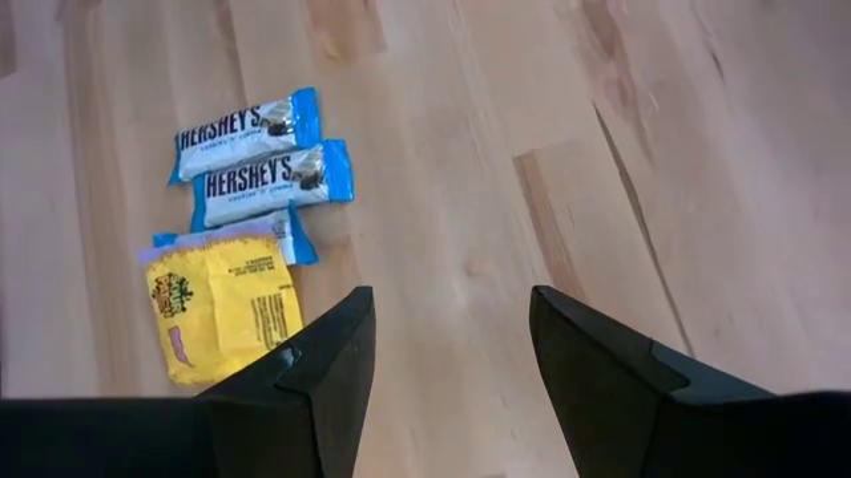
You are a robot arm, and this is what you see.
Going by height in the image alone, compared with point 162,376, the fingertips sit higher.
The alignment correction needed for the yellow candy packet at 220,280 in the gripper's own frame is 11.2cm to the left and 4.1cm down.
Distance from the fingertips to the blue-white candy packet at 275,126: 16.6cm.
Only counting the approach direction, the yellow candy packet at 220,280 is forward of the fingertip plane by 9.8cm.
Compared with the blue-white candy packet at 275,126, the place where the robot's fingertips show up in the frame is lower.
